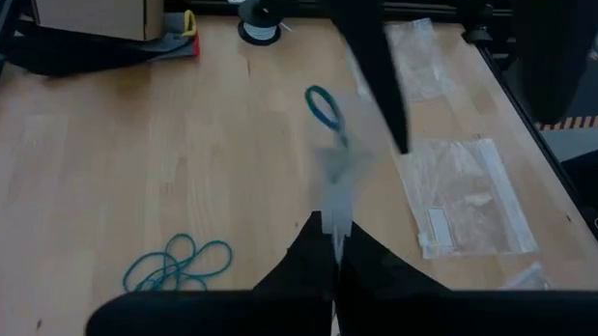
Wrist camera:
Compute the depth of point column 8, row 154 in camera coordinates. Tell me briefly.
The distance between the lens and point column 8, row 154 is 33.2 cm.
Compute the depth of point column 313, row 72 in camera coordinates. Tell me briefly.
The distance between the lens and point column 313, row 72 is 46.5 cm.
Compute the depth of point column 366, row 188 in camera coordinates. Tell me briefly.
The distance between the lens and point column 366, row 188 is 38.2 cm.
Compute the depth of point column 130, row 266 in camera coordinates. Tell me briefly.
The distance between the lens and point column 130, row 266 is 29.9 cm.
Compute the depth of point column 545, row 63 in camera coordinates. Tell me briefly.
The distance between the lens and point column 545, row 63 is 9.0 cm.
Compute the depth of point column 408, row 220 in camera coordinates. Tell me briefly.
The distance between the lens and point column 408, row 220 is 36.9 cm.
